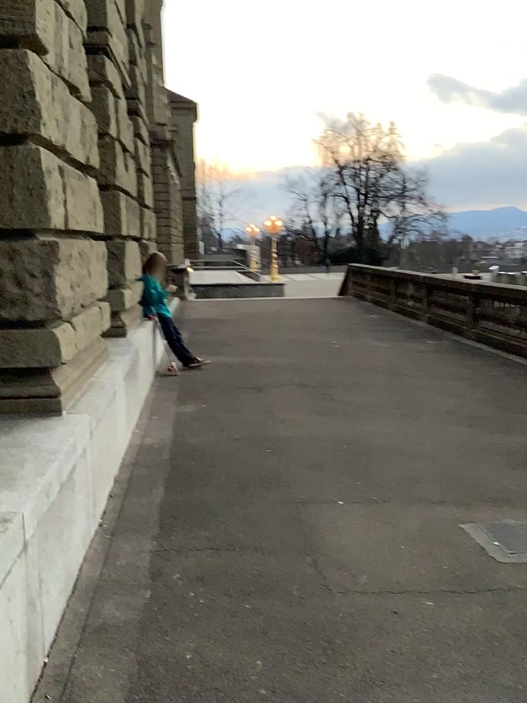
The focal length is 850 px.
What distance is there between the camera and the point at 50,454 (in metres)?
4.13

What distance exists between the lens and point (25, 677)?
9.61ft

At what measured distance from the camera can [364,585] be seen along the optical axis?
4246mm

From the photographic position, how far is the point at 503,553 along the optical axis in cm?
468

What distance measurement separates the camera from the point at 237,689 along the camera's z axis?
326 centimetres

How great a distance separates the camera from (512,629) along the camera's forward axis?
3.78 meters

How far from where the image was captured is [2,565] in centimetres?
271

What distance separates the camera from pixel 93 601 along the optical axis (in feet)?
13.1

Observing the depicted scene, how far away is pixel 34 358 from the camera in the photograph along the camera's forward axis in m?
4.76

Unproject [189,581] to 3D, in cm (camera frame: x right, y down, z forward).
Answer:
(-37, 115, 425)
